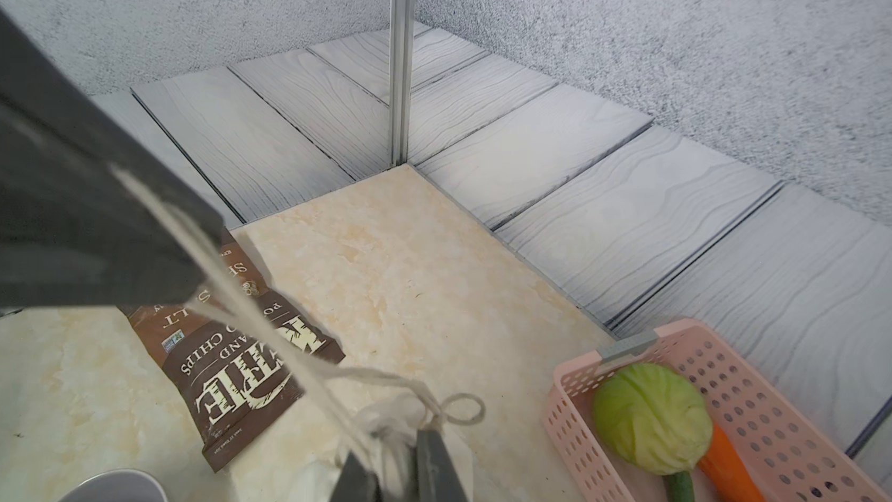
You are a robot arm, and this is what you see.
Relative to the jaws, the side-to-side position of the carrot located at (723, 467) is 31.4 centimeters to the right.
